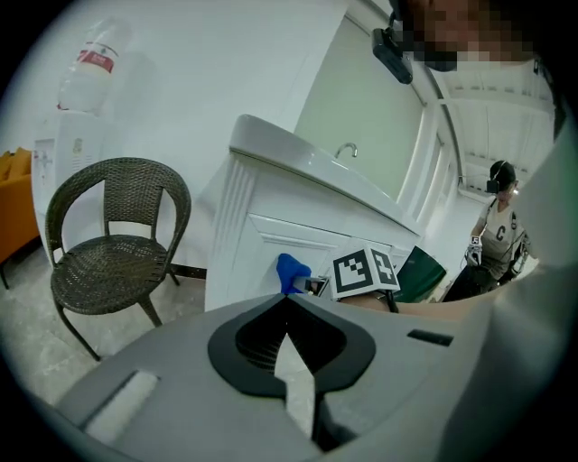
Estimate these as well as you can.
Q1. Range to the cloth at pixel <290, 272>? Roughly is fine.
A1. Approximately 12in

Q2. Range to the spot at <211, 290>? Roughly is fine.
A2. Approximately 11in

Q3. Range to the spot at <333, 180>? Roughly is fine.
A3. Approximately 9in

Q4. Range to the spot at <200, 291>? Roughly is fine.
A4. Approximately 28in

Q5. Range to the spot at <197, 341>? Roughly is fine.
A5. Approximately 2in

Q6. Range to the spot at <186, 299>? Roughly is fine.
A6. Approximately 25in

